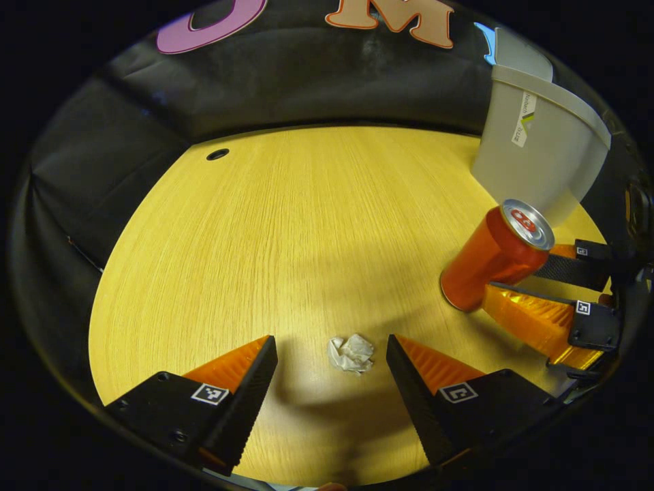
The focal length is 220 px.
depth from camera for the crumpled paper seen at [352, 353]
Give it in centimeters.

15 centimeters

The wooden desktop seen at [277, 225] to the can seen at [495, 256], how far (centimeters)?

21 centimeters

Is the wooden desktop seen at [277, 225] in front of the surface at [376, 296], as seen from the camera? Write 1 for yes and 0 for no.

0

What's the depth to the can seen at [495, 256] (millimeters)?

113 millimeters

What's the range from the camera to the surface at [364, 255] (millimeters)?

213 millimeters

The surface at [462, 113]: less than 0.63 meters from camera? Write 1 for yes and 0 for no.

1

